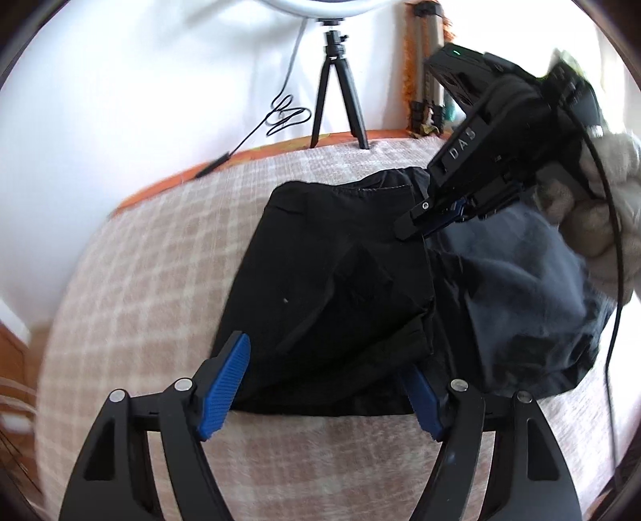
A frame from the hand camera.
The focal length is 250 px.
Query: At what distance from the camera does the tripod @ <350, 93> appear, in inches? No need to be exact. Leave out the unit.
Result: 12
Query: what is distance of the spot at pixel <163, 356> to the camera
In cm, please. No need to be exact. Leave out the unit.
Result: 15
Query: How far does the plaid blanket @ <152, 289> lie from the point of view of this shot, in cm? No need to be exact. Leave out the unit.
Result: 20
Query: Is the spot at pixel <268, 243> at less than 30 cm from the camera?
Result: Yes.
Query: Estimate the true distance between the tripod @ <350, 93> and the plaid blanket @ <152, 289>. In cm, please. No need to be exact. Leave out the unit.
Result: 36
